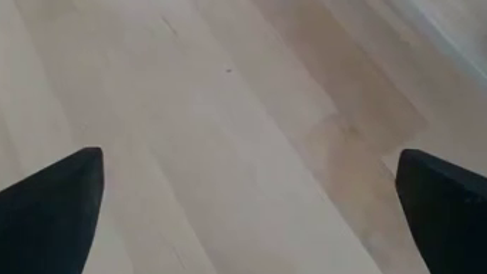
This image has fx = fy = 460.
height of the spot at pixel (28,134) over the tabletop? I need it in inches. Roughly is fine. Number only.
0
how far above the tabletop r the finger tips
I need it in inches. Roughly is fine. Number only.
9
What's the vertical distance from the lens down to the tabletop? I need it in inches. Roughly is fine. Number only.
13
